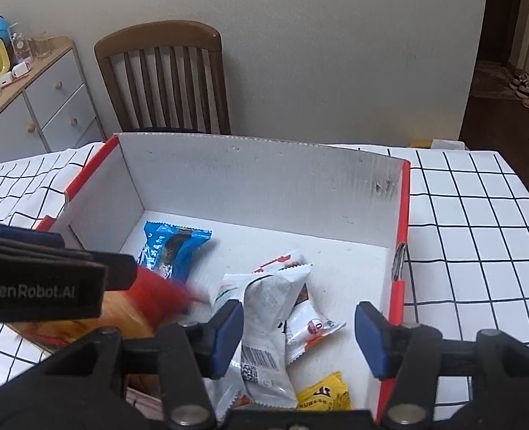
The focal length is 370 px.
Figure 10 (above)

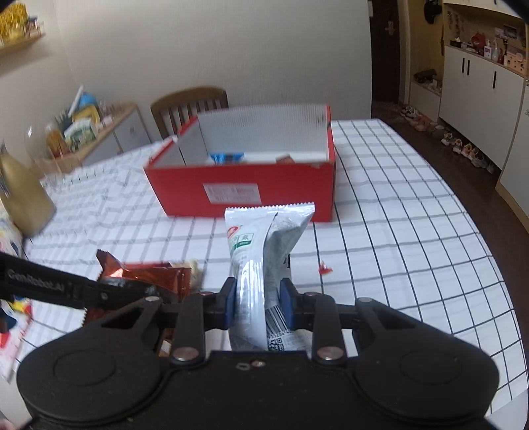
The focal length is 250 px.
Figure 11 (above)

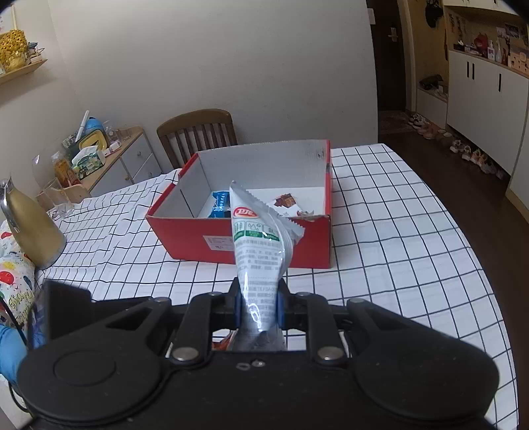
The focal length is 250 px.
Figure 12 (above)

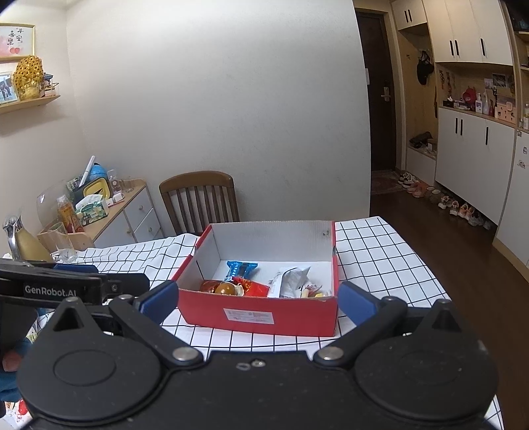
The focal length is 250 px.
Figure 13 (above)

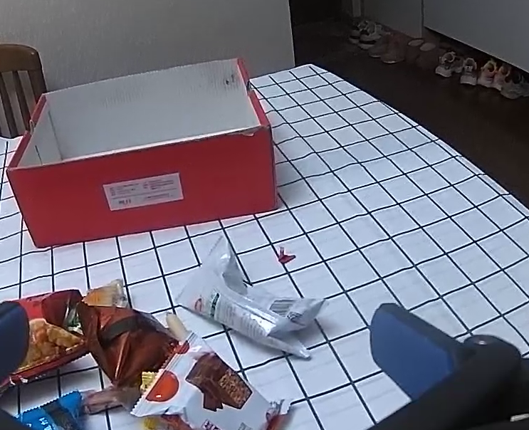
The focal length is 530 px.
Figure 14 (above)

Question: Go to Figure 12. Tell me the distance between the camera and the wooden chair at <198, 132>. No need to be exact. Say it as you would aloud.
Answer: one hundred twenty-one centimetres

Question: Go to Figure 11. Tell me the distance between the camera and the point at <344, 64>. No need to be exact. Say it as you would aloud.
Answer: one hundred centimetres

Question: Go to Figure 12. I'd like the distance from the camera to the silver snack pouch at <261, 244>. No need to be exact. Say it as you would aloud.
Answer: thirteen centimetres

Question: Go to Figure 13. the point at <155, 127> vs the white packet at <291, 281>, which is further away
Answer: the point at <155, 127>

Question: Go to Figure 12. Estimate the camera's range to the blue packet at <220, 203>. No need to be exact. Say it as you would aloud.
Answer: forty-six centimetres

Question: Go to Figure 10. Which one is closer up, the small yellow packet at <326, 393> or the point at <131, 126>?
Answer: the small yellow packet at <326, 393>

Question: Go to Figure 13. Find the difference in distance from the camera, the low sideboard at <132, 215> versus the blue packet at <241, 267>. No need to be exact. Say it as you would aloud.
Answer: fifty-eight centimetres

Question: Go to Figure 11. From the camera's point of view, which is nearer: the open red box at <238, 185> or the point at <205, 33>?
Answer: the open red box at <238, 185>

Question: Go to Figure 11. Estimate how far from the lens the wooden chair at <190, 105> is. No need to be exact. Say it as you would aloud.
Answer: one hundred fourteen centimetres

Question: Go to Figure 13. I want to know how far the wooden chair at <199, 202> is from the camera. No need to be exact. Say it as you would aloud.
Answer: one hundred thirty-three centimetres

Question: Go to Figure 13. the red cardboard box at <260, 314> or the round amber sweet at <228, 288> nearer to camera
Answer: the red cardboard box

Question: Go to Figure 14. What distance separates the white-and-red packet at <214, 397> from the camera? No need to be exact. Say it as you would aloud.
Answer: thirty-five centimetres

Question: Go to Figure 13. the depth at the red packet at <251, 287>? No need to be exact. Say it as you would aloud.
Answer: forty-two centimetres

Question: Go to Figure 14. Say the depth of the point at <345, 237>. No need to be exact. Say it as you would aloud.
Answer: fifty-four centimetres

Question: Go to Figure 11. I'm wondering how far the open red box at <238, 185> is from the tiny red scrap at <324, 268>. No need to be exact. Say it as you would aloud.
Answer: fifteen centimetres

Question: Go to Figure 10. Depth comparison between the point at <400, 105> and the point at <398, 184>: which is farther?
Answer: the point at <400, 105>

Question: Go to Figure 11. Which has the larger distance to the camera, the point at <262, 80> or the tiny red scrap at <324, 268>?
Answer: the point at <262, 80>

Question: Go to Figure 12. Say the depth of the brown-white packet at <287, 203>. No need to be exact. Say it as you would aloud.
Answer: forty-three centimetres

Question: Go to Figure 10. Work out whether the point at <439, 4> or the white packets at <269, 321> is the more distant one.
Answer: the point at <439, 4>

